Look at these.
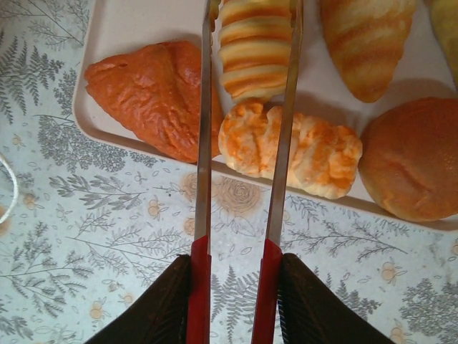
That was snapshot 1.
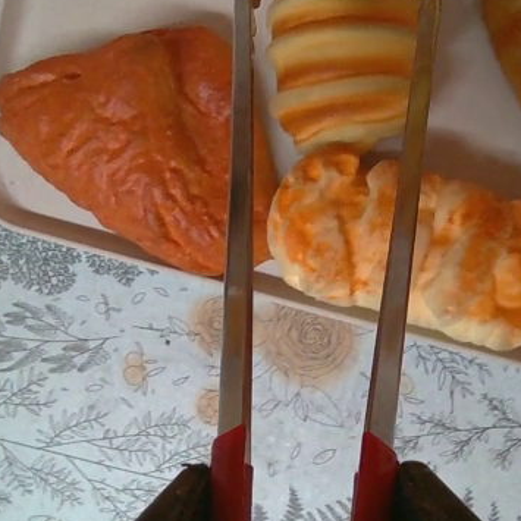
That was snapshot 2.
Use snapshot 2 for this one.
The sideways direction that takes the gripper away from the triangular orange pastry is right.
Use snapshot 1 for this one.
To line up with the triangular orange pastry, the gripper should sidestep left.
